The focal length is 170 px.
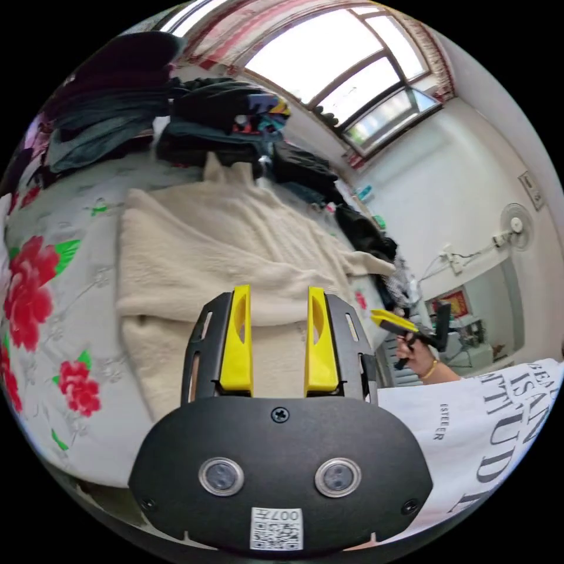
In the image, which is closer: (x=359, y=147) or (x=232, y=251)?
(x=232, y=251)

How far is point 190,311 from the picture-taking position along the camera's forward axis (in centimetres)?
20.7

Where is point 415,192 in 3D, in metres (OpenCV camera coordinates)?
(1.414, -1.016, 1.276)

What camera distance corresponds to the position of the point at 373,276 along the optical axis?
789mm

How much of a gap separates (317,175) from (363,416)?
0.748 meters

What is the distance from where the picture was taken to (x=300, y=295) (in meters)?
0.359

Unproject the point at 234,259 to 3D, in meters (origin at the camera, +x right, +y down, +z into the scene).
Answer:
(-0.091, -0.050, 0.289)

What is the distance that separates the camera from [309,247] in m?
0.487

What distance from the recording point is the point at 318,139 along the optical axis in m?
1.342

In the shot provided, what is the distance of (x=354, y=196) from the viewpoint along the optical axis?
1.479 meters

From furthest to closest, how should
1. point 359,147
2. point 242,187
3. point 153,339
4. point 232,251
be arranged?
point 359,147
point 242,187
point 232,251
point 153,339

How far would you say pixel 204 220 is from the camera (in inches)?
11.60

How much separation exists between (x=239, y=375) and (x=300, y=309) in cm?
28.1

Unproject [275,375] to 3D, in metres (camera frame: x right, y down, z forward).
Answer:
(-0.015, 0.149, 0.256)

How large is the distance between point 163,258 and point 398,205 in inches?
83.02

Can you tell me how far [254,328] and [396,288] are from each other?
0.788 m

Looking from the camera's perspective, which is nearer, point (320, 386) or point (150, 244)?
point (320, 386)

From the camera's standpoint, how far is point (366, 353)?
0.075 meters

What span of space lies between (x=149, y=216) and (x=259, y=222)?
0.817 ft

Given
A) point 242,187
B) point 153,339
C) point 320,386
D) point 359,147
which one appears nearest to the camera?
point 320,386

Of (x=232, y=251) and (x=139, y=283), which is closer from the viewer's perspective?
(x=139, y=283)

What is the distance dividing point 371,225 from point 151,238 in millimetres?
869

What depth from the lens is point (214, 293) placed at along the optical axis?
239 mm
